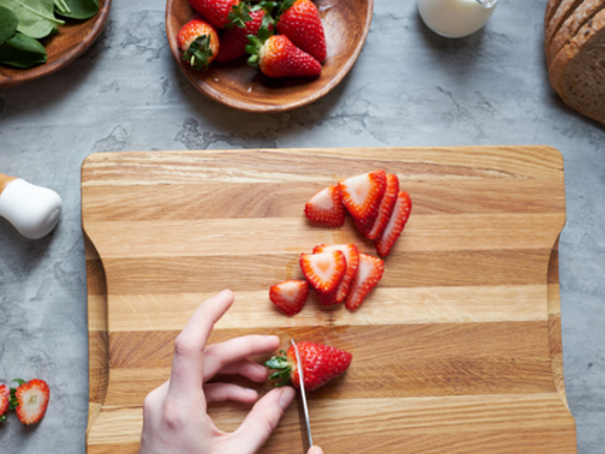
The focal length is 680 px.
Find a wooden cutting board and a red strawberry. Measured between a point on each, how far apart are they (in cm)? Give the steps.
Wooden cutting board: pixel (404, 338), depth ≈ 49.7 cm
Red strawberry: pixel (311, 365), depth ≈ 47.0 cm
Difference across the image ≈ 7.1 cm
Depth difference = 49.7 − 47.0 = 2.7 cm
Straight-line distance = √(difference across the image² + depth difference²) = √(7.1² + 2.7²) = 7.6 cm
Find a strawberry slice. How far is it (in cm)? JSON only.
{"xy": [395, 224], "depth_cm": 49.3}
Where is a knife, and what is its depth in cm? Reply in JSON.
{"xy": [307, 425], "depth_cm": 47.6}
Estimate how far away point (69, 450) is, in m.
0.53
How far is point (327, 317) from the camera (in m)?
0.50
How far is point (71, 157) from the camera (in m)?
0.55
